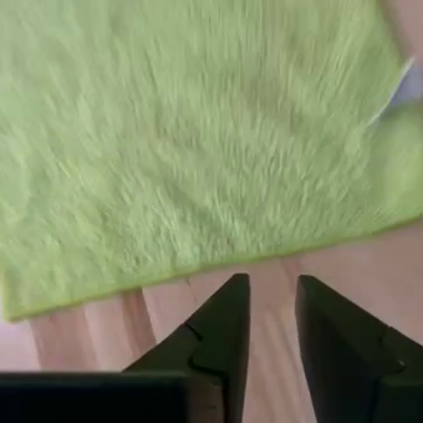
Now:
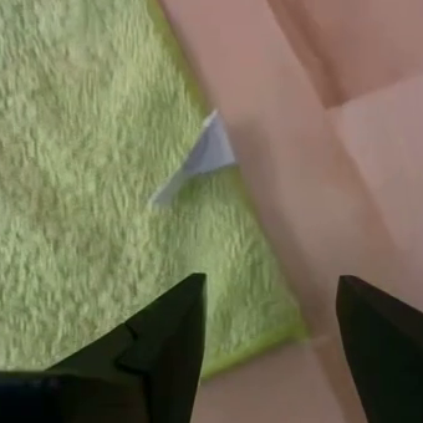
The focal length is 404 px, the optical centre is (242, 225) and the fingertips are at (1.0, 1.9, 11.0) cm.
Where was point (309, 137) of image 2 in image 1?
out of view
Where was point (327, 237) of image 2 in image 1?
out of view
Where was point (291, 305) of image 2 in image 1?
out of view
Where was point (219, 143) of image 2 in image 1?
[415, 80]
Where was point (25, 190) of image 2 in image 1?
[282, 111]
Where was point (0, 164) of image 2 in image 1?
[265, 94]
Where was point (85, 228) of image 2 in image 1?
[320, 136]
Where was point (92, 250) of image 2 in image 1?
[325, 150]
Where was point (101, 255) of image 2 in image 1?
[330, 153]
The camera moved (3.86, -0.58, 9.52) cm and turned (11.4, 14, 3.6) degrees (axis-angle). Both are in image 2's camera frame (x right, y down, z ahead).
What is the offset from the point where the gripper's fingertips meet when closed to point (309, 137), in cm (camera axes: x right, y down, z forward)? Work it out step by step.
Match in image 1: out of view, so can't triangulate
Estimated depth ≈ 14.0 cm
Right of the camera = (x − centre x) × depth / focal length = (309 − 242) × 14.0 / 404 = 2.3 cm
Down from the camera = (y − centre y) × depth / focal length = (137 − 225) × 14.0 / 404 = -3.0 cm
Offset = (right, down, depth) − fingertips = (2.3, -3.0, 14.0) − (1.0, 1.9, 11.0) = (1.3, -4.9, 3.0) cm
Between the fingers? no
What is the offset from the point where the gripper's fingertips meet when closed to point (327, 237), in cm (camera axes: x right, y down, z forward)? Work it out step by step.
Match in image 1: out of view, so can't triangulate
Estimated depth ≈ 13.1 cm
Right of the camera = (x − centre x) × depth / focal length = (327 − 242) × 13.1 / 404 = 2.8 cm
Down from the camera = (y − centre y) × depth / focal length = (237 − 225) × 13.1 / 404 = 0.4 cm
Offset = (right, down, depth) − fingertips = (2.8, 0.4, 13.1) − (1.0, 1.9, 11.0) = (1.8, -1.5, 2.1) cm
Between the fingers? no
